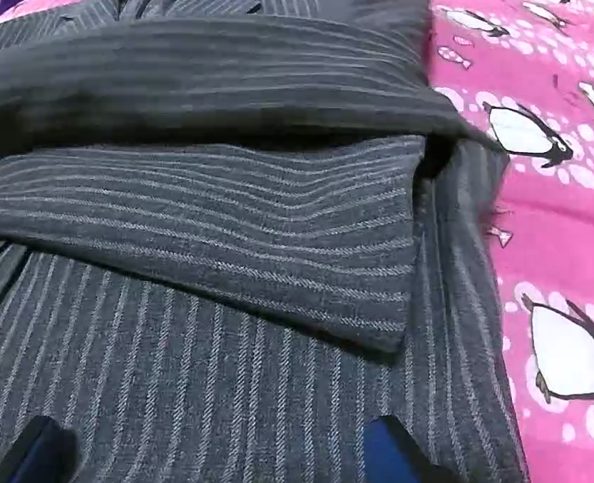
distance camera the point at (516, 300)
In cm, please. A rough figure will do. 15 cm
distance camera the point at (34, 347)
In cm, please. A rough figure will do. 12 cm
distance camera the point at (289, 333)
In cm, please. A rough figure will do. 13 cm
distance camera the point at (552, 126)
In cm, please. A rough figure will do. 23 cm
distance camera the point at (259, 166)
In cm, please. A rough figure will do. 17 cm
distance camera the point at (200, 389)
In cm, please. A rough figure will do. 11 cm
